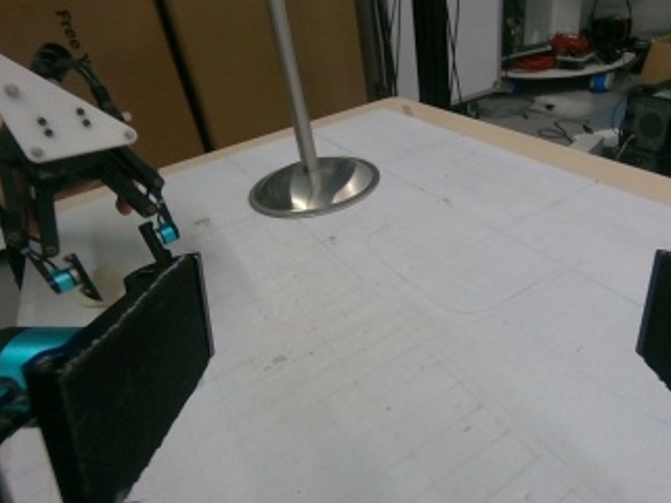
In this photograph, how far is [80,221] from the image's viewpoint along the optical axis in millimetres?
546

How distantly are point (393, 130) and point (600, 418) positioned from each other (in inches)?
19.26

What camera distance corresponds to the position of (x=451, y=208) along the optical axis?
42.4 cm

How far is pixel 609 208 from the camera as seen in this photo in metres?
0.375

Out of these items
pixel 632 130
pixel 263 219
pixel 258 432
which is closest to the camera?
pixel 258 432

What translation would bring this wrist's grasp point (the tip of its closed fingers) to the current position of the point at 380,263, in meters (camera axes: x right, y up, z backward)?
(0.019, -0.003, -0.259)

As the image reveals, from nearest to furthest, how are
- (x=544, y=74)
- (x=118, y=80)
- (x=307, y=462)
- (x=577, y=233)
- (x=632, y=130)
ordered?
(x=307, y=462) → (x=577, y=233) → (x=632, y=130) → (x=118, y=80) → (x=544, y=74)

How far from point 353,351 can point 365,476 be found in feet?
0.283

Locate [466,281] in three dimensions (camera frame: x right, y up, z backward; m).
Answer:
(0.097, -0.022, -0.330)

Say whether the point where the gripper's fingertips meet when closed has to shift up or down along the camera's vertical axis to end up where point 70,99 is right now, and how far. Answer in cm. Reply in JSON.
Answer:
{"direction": "up", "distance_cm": 9.8}

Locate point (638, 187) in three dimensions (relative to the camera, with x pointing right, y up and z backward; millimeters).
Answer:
(288, 61, -408)

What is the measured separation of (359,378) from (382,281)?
0.309 feet

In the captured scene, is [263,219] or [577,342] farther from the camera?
[263,219]

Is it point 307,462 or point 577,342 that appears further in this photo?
point 577,342

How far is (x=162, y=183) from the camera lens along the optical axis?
0.384 metres

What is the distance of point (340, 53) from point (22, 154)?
1.761 m

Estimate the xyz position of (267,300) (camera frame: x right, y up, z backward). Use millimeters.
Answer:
(-51, -38, -355)

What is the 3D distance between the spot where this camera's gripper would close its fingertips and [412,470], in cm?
14.8

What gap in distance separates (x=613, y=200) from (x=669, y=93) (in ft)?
4.295

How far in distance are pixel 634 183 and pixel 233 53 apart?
1.700 m

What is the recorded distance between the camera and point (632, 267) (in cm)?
30.8

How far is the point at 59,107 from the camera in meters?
0.283

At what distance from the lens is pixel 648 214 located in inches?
14.06

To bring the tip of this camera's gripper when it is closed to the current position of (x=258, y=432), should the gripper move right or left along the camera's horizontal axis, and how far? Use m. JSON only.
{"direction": "left", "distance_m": 0.060}

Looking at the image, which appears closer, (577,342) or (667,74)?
(577,342)

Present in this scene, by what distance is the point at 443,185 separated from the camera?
46.8cm

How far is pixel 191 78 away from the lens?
1828 mm
